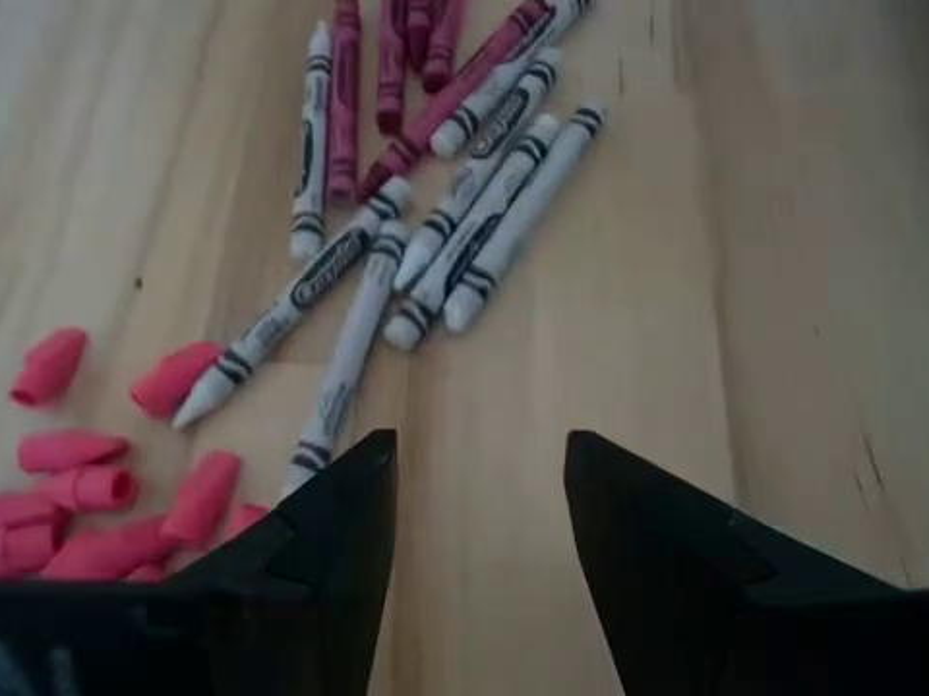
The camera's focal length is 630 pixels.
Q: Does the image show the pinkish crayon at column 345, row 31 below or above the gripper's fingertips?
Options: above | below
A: above
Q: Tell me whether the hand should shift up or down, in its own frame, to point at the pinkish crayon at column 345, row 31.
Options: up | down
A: up
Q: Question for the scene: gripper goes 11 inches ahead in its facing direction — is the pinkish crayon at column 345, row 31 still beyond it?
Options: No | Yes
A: No
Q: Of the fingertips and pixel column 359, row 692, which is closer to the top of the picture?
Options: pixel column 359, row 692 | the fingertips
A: the fingertips
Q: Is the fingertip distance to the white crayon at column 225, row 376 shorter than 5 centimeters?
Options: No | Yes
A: No
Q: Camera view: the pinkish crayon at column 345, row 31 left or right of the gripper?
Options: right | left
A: left
